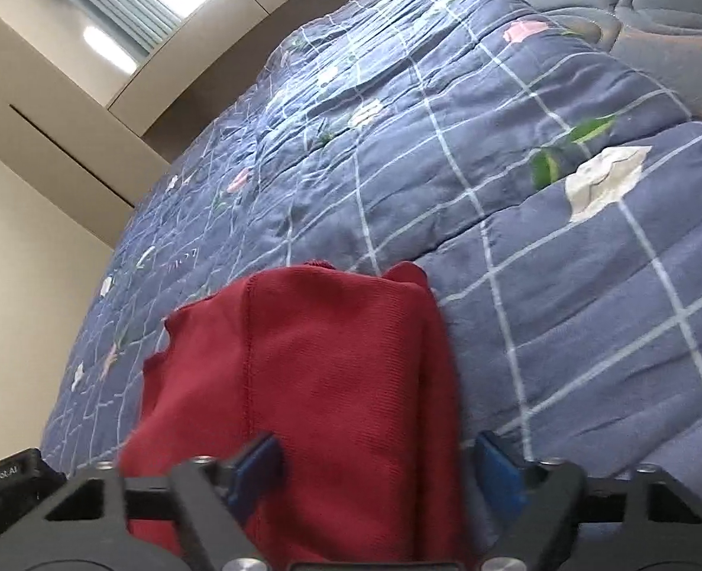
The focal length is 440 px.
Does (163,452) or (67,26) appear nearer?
(163,452)

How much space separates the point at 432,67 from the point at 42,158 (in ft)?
6.171

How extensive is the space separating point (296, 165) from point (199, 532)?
1.320 ft

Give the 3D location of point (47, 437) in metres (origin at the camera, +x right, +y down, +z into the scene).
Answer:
(-0.530, 0.242, 0.596)

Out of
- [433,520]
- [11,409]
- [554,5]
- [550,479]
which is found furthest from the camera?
[11,409]

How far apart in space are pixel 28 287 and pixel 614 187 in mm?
1891

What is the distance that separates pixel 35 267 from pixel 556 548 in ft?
6.485

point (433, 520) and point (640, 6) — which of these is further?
point (640, 6)

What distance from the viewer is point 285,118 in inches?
24.29

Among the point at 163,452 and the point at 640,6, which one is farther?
the point at 640,6

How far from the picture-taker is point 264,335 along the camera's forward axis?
0.198m

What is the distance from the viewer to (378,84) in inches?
17.47

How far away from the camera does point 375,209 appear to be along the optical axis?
0.940 ft

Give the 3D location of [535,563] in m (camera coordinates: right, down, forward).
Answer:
(0.027, 0.040, 0.051)

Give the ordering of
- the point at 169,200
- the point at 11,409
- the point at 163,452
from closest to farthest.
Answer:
the point at 163,452 < the point at 169,200 < the point at 11,409

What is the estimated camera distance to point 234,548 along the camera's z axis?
0.189 feet

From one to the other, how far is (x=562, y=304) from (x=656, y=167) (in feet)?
0.267

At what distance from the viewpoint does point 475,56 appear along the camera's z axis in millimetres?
333

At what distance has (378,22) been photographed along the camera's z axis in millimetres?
614

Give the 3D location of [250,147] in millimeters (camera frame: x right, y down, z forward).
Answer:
(-162, -224, 677)

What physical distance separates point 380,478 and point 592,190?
0.513ft

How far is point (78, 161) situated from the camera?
5.217 ft

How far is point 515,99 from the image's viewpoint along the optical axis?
0.852 feet
